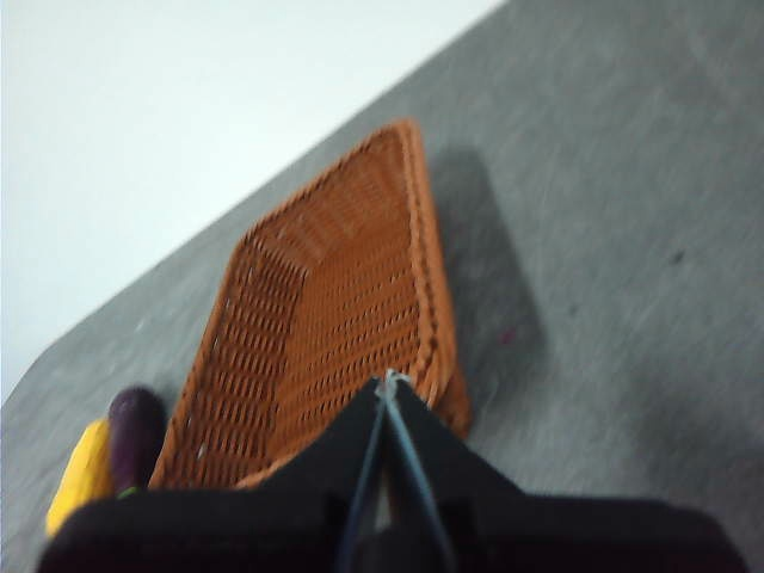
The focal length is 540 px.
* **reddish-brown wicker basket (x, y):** 321,324
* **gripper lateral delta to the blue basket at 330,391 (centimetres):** blue basket not visible
